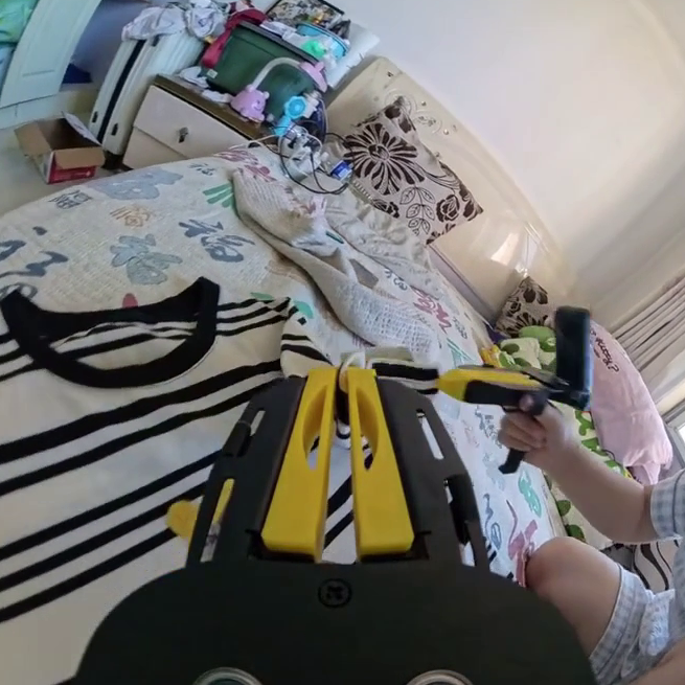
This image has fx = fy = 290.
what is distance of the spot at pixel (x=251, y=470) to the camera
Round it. 7 cm
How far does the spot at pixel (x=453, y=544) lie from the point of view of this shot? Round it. 6 cm
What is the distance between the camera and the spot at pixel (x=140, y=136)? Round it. 77 cm
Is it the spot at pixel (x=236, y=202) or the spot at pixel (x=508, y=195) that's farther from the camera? the spot at pixel (x=508, y=195)
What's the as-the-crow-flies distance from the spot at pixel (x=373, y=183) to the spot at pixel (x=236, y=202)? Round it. 65 cm
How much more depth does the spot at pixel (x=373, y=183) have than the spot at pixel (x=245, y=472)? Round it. 89 cm
